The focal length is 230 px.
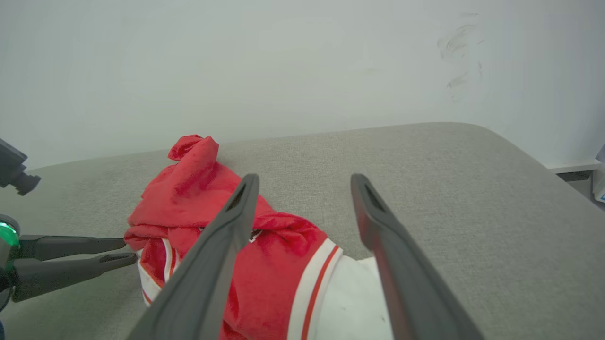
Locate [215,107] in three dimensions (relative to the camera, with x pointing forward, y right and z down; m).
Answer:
(0.611, -0.229, -0.159)

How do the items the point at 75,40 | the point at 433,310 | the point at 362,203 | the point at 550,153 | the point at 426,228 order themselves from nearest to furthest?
the point at 433,310 → the point at 362,203 → the point at 426,228 → the point at 75,40 → the point at 550,153

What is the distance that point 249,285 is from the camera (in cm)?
16.2

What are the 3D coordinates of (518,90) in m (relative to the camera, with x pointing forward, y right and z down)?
(0.566, 0.556, -0.195)

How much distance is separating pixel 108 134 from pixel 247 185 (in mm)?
800

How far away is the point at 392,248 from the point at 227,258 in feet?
0.17

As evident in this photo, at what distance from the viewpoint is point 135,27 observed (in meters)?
0.51

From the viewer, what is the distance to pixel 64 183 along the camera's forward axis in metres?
0.42

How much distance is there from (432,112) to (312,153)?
0.41 metres

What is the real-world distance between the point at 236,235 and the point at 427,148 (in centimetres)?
36.3

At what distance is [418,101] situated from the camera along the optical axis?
59.0 centimetres

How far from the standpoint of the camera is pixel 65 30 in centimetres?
51.5

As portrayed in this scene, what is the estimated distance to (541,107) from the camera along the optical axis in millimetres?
586

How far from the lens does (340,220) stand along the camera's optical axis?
25.8 centimetres

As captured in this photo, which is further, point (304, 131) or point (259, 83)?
point (304, 131)

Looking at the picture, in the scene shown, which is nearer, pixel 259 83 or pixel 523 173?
pixel 523 173

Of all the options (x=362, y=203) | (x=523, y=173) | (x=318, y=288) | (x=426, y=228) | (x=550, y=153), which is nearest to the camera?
(x=362, y=203)

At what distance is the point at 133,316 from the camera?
19.8cm

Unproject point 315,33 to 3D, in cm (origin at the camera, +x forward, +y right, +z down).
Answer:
(51.3, 3.1, -30.0)

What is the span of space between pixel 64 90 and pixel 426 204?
35.27 inches

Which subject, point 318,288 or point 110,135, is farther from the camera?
point 110,135

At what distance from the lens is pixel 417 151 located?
35.9cm

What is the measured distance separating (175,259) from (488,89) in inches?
29.37
